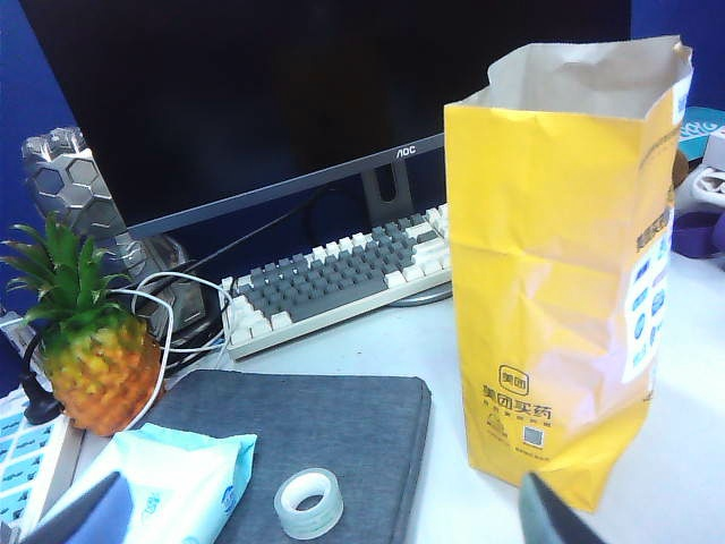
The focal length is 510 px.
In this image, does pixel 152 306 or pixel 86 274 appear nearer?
pixel 86 274

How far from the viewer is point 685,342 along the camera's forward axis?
47.3 centimetres

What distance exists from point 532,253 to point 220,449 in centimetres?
28.3

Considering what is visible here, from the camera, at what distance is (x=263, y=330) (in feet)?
1.936

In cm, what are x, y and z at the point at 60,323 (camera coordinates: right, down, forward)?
(-28.7, 4.6, 47.7)

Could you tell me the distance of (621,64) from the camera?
331 mm

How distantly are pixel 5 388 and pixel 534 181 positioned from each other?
69.1 centimetres

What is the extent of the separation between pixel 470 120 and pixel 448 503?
278 mm

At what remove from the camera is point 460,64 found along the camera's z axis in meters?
0.567

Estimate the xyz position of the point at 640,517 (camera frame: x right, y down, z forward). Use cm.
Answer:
(17.9, 16.2, 34.4)

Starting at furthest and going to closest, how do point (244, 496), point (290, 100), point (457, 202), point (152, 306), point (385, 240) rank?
1. point (385, 240)
2. point (152, 306)
3. point (290, 100)
4. point (244, 496)
5. point (457, 202)

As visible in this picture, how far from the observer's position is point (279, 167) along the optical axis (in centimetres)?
55.0

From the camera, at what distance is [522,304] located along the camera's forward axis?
0.286m

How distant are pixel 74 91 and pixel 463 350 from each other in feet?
1.348

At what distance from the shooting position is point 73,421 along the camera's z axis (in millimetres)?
523

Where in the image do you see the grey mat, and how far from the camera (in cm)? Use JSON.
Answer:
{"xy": [307, 430], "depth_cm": 44.8}

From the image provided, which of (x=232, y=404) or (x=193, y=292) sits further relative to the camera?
(x=193, y=292)

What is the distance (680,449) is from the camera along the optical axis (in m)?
0.381
